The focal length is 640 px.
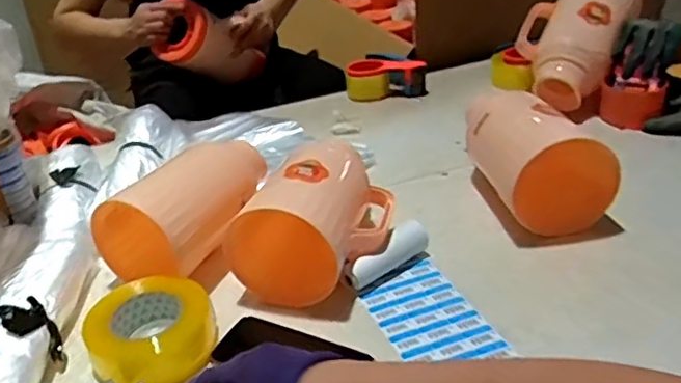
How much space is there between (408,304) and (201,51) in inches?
33.83

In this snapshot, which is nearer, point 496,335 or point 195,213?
point 496,335

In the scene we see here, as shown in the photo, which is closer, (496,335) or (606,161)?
(496,335)

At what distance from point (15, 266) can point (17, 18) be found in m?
2.17

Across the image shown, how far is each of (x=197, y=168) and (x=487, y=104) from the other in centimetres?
43.2

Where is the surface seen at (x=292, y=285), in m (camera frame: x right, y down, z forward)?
(-0.056, 0.107, 0.727)

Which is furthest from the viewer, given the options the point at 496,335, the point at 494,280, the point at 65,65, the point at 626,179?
the point at 65,65

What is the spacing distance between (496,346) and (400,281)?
0.14 m

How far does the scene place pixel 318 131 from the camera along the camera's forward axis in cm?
114.4

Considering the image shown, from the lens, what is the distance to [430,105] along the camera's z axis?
1.26 meters

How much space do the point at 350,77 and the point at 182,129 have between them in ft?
1.13

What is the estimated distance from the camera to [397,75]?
4.102ft

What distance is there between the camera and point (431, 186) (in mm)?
950

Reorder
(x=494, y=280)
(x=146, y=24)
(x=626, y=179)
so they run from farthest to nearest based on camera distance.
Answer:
(x=146, y=24) > (x=626, y=179) > (x=494, y=280)

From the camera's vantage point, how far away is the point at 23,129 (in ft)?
6.77

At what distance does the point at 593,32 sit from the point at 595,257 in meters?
0.46

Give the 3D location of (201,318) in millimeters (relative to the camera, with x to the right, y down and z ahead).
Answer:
(-153, 139, 692)

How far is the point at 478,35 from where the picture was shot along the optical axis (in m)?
1.71

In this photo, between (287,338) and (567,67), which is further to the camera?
(567,67)

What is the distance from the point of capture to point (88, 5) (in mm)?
1393

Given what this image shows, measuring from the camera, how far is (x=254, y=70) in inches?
59.40

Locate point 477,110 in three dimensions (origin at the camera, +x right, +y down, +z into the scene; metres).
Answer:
(0.201, -0.121, 0.983)

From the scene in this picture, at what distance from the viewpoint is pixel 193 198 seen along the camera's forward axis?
83.8 cm
